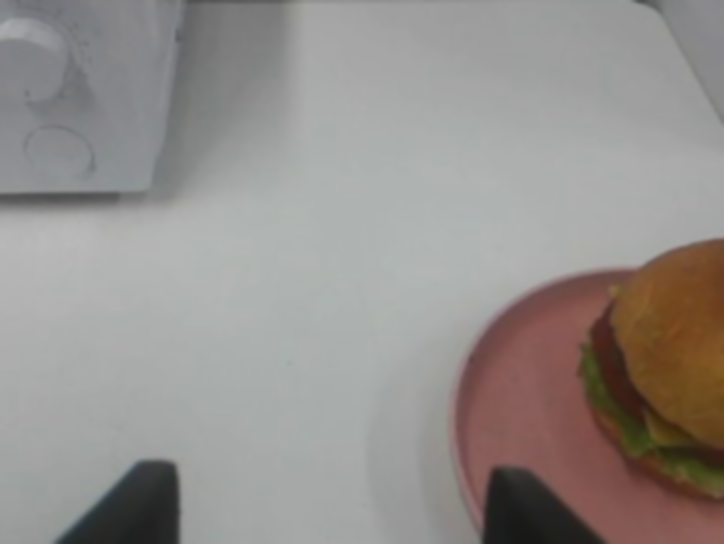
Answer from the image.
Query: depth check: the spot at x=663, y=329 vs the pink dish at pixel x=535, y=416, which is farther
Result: The pink dish at pixel x=535, y=416 is deeper.
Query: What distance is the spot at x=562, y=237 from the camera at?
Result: It's about 50.8 cm away.
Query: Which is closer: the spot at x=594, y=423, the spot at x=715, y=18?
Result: The spot at x=594, y=423 is closest.
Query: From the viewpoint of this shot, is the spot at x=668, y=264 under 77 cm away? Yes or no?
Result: Yes.
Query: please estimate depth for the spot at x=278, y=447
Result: That's 41.6 cm.
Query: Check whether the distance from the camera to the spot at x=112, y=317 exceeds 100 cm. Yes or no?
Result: No.
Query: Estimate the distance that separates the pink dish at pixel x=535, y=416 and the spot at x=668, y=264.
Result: 10.4 cm or so.
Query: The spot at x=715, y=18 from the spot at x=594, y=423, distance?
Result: Just about 33.1 cm.
